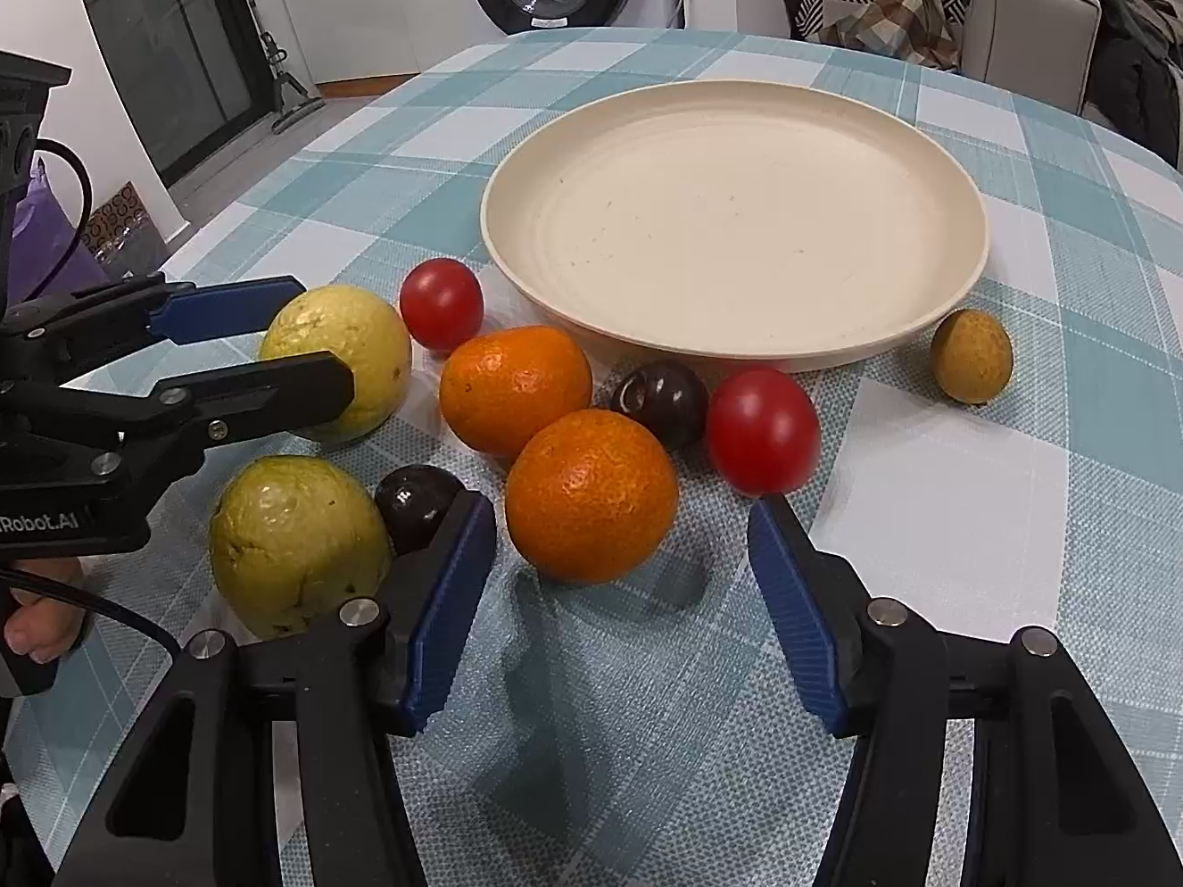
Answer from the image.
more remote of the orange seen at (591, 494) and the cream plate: cream plate
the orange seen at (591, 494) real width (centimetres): 3.5
